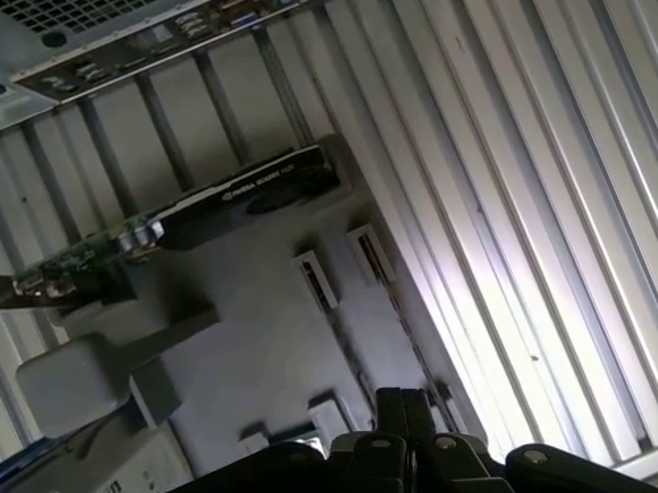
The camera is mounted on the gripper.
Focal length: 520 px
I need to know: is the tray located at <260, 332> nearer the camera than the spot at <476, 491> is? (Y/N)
N
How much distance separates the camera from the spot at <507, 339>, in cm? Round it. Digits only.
31
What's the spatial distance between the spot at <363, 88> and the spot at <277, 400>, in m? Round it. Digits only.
0.20
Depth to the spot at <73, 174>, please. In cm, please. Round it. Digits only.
33
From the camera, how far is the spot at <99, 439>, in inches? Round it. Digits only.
10
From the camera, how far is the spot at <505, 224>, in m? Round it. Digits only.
0.31
